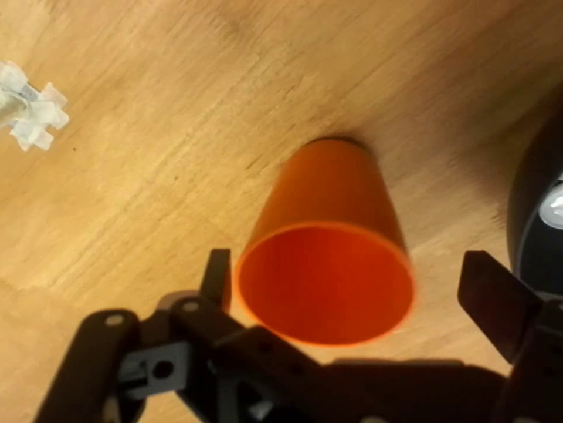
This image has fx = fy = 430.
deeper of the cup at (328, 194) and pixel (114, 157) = pixel (114, 157)
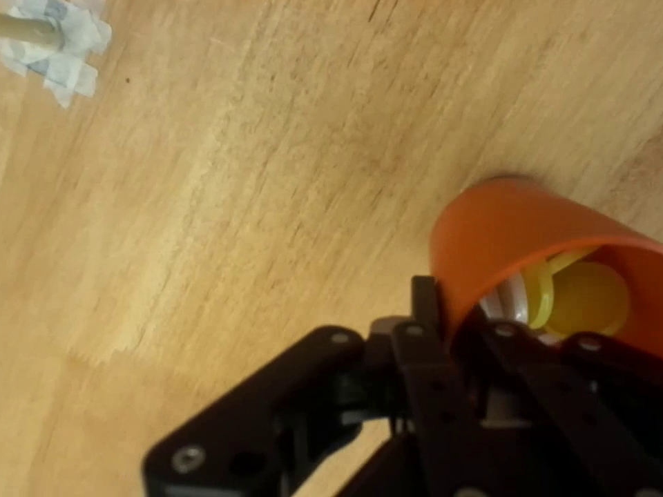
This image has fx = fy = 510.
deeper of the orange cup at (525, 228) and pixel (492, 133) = pixel (492, 133)
